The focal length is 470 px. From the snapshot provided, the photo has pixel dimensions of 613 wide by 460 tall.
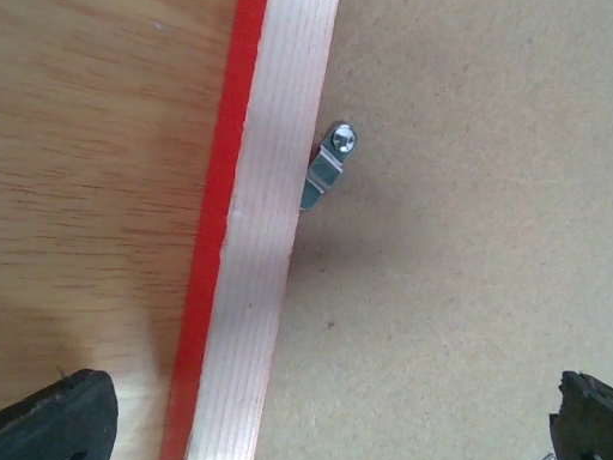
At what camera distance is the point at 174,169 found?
10.7cm

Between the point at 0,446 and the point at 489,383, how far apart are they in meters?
0.14

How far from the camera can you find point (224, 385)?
0.10 metres

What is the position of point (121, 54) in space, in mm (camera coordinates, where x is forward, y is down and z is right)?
(98, -36, -38)

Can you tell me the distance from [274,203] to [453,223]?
0.06 metres

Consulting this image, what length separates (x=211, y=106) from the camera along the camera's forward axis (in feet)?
0.36

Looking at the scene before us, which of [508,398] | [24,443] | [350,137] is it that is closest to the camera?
[24,443]

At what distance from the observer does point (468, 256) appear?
144 mm

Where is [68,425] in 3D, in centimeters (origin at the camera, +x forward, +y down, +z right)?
(8.0, 3.3, -4.0)

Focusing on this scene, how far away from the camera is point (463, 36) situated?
12.8 centimetres

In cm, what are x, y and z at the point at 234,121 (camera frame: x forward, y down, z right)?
(10.1, -2.3, -1.5)

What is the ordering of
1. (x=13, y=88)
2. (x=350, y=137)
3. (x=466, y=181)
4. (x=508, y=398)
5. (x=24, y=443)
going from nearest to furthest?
(x=24, y=443), (x=13, y=88), (x=350, y=137), (x=466, y=181), (x=508, y=398)

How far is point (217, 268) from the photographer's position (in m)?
0.10

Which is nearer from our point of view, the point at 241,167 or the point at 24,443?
the point at 24,443

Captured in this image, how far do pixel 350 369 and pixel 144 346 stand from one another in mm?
55

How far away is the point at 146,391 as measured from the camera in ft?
0.37

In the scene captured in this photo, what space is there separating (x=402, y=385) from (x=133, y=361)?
0.08 metres

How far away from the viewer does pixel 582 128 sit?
0.16 metres

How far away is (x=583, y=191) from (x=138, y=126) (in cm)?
15.2

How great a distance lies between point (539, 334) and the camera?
16.8 centimetres

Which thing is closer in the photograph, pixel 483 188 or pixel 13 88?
pixel 13 88

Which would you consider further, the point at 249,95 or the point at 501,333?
the point at 501,333
